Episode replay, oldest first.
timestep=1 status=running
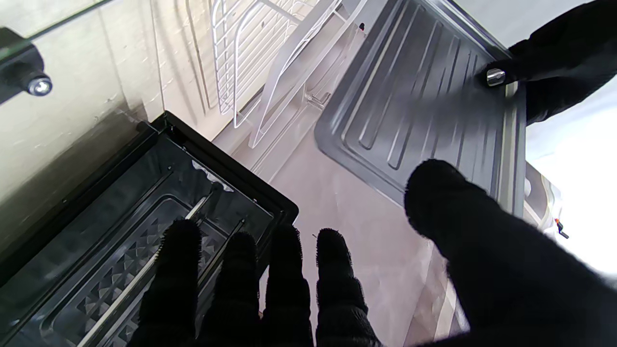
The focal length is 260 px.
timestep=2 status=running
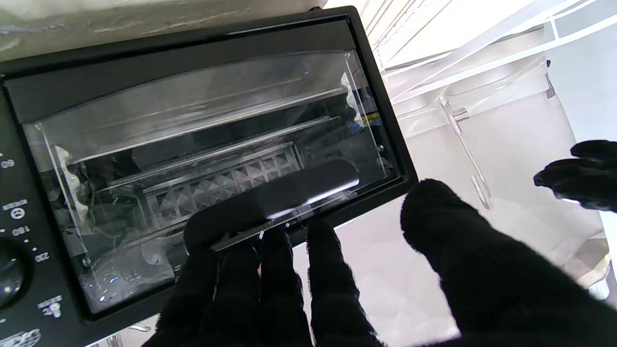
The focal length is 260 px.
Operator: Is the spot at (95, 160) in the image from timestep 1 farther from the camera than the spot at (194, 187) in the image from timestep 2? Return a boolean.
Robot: true
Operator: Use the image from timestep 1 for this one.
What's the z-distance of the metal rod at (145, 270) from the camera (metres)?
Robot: 0.351 meters
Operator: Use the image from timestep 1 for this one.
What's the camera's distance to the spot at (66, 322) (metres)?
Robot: 0.303 meters
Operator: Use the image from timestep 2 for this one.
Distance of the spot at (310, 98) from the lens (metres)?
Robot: 0.224 meters
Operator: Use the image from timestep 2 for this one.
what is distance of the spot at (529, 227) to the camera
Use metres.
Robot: 0.656 meters
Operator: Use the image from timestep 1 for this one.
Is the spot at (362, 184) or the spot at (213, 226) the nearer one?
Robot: the spot at (213, 226)
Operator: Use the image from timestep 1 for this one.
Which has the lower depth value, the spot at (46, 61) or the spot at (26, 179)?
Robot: the spot at (46, 61)
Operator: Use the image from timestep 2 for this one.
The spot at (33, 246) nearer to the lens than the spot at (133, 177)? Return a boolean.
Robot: true
